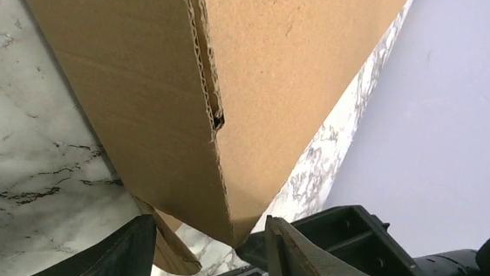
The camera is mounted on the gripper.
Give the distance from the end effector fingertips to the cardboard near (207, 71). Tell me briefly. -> Around 8.2 cm to the cardboard near (207, 71).
